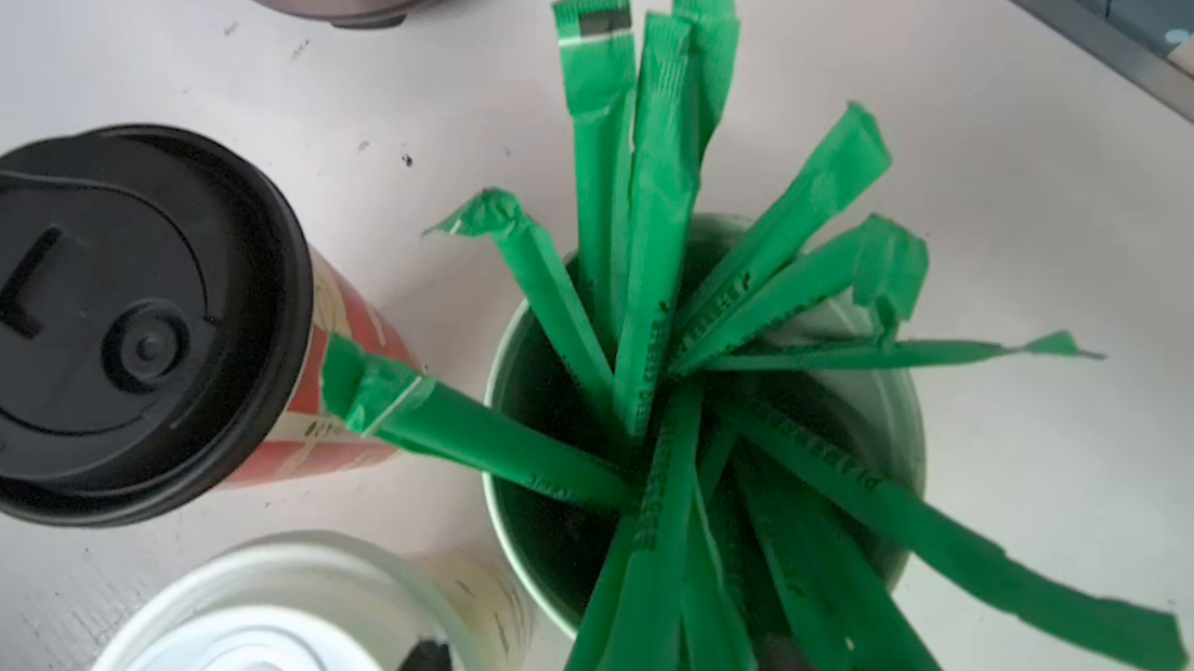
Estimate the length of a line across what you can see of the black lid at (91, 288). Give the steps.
Physical size ≈ 8.3 cm
Endpoints: (19, 148), (198, 493)
Size in the image = √((198 − 19)² + (493 − 148)²) = 389 px
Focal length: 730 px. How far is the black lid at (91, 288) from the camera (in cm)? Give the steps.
Distance = focal length × physical size / size in the image = 730 × 8.3 / 389 = 15.6 cm
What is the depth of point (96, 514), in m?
0.158
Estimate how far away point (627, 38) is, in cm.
14.0
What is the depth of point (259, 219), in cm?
17.0
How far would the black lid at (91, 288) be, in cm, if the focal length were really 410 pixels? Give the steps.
Distance = focal length × physical size / size in the image = 410 × 8.3 / 389 = 8.7 cm
